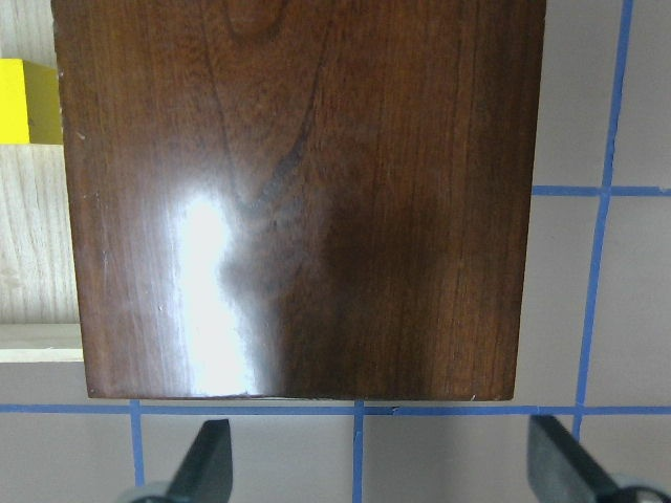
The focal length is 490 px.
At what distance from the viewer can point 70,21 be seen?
0.823 ft

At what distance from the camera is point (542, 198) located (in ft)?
1.600

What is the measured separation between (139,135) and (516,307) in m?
0.233

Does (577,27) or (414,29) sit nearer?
(414,29)

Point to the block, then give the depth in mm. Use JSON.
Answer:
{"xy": [26, 100], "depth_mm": 295}

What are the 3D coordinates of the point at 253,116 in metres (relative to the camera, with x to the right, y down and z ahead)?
(-0.046, -0.074, 0.262)

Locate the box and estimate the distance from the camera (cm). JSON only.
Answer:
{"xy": [303, 198], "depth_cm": 27.1}

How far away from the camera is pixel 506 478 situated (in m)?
0.548

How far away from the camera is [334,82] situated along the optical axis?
259mm

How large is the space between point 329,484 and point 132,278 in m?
0.378

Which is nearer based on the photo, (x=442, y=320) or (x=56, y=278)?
(x=442, y=320)

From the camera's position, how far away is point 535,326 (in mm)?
514

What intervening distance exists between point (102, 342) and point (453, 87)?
0.246m

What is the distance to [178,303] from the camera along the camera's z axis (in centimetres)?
28.2

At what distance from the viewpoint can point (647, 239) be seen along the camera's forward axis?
499 millimetres

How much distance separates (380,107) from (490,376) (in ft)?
0.561

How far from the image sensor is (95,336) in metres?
0.285

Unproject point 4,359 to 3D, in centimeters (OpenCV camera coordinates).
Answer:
(-22.1, 7.1, 32.1)

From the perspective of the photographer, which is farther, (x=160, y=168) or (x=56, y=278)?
(x=56, y=278)
